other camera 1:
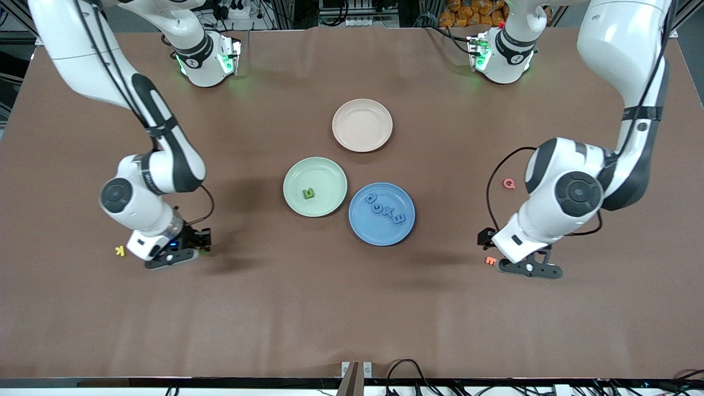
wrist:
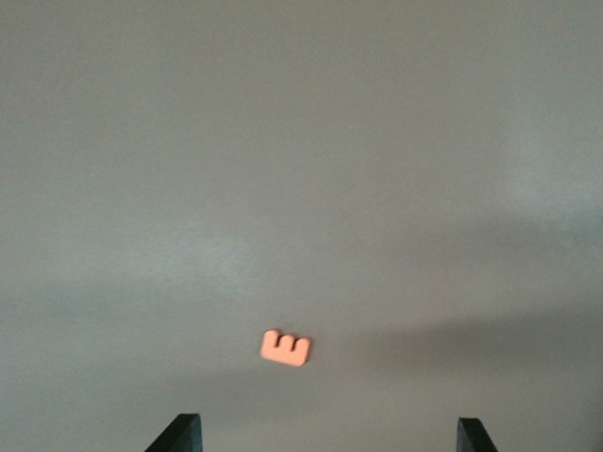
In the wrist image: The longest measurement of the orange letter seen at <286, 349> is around 3.4 centimeters.
